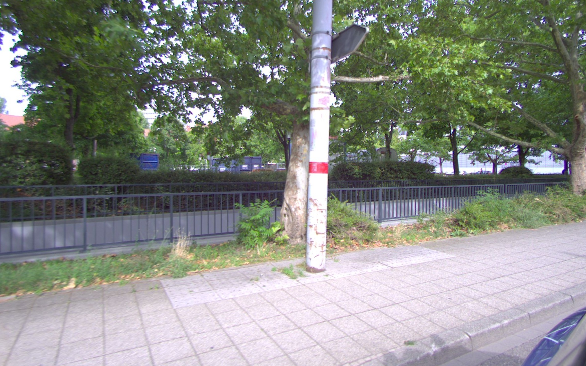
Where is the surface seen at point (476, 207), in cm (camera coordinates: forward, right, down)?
(883, 483, 60)

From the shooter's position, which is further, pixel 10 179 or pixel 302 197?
pixel 302 197

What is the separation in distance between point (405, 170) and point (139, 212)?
485 inches

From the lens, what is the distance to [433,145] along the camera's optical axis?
34.8 metres

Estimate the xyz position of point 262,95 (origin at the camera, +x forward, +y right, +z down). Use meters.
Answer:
(6.20, -0.57, -1.59)

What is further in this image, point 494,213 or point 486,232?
point 494,213

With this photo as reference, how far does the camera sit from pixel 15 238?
830cm

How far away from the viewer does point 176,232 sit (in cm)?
1013

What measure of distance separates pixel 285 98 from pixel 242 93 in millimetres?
790

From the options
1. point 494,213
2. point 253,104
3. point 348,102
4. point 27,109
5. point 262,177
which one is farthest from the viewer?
point 27,109

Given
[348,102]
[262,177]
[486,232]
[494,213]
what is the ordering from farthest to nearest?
[262,177] → [348,102] → [494,213] → [486,232]

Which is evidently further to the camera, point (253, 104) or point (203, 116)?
point (203, 116)

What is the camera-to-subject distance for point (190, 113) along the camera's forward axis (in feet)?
37.8

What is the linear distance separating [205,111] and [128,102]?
4.17 metres

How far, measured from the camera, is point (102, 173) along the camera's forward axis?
10306 millimetres

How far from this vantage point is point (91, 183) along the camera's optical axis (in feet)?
33.1

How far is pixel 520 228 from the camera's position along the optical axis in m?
8.05

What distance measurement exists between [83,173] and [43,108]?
22.8 feet

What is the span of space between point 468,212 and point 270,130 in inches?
303

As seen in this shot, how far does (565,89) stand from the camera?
25649 mm

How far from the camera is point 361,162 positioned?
49.3ft

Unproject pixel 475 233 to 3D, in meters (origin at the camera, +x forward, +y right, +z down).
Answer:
(7.36, 3.98, 1.05)

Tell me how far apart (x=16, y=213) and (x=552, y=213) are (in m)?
14.5
